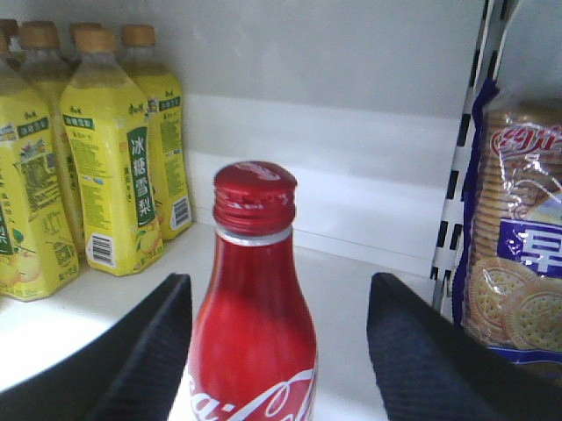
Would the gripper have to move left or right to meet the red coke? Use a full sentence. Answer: With the gripper as reference, the red coke sits to the left.
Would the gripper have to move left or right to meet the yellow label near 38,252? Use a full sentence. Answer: With the gripper as reference, the yellow label near 38,252 sits to the left.
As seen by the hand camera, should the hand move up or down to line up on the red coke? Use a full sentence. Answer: To be aimed dead at the red coke, I should move in my camera view down.
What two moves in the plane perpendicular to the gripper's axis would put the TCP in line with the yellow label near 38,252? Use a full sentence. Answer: To center the yellow label near 38,252 on the tool axis, the gripper moves 195 millimetres left and 96 millimetres down.
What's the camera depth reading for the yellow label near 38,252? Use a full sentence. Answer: As far as I can tell, the yellow label near 38,252 is 352 millimetres from the camera.
